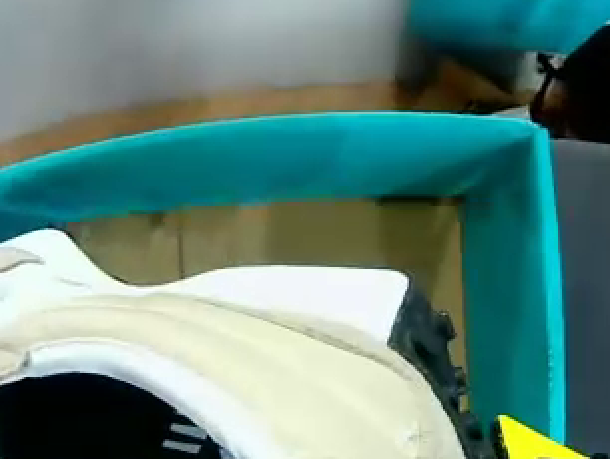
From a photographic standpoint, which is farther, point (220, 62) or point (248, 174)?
point (220, 62)

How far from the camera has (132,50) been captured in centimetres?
84.4

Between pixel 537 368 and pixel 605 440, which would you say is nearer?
pixel 537 368

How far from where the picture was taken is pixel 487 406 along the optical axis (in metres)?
0.23

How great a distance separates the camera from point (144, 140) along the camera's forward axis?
7.15 inches

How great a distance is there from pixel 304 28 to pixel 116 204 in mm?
690

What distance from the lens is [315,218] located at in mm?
299

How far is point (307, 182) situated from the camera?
0.851 ft

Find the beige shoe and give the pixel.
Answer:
(292, 412)

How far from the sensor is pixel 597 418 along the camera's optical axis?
0.26 meters

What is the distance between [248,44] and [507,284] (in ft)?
2.81

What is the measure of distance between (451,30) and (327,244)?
73.2cm

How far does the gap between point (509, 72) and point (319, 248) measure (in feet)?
3.12

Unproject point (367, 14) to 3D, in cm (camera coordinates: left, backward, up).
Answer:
(-9.6, -78.3, 44.0)

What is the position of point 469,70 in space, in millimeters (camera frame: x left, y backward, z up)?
(-402, -989, 427)

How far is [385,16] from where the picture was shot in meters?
0.79

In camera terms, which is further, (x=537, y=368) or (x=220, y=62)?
(x=220, y=62)

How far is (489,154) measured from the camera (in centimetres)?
19.4
